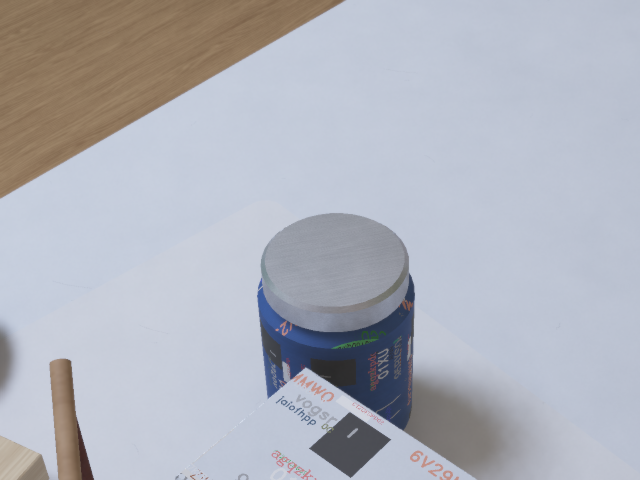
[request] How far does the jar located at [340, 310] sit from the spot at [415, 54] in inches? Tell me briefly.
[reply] It's about 15 inches.
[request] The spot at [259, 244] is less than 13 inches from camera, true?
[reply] No
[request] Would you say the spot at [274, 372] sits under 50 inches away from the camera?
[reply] Yes
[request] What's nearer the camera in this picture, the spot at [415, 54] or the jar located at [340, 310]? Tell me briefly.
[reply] Looks like the jar located at [340, 310].
